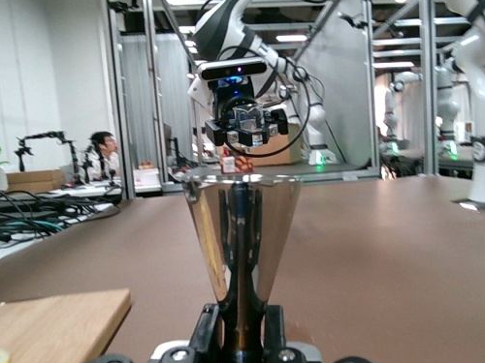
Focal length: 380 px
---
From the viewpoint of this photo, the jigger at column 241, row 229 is 11.6 centimetres away.
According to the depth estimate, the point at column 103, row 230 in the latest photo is 88.1 centimetres from the camera.
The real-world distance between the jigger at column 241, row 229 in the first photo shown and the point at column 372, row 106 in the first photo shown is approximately 214.0 centimetres.
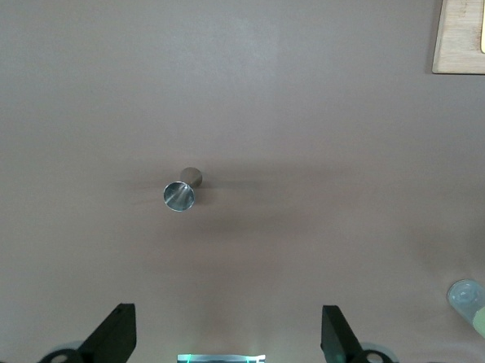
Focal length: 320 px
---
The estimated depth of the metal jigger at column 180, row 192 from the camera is 47.8 centimetres.
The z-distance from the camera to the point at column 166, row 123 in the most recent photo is 56.4 centimetres.
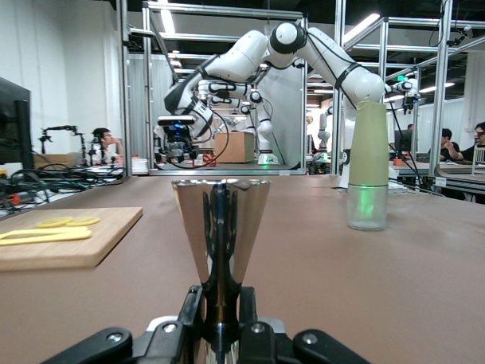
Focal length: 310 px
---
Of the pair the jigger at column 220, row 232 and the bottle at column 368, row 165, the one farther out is the bottle.
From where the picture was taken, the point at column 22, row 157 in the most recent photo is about 115.6 centimetres away.
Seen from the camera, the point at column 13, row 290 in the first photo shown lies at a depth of 50.2 centimetres.
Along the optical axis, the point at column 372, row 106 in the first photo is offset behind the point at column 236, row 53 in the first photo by 138.4 centimetres.
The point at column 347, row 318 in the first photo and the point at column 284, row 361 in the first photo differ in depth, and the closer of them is the point at column 284, row 361 in the first photo.
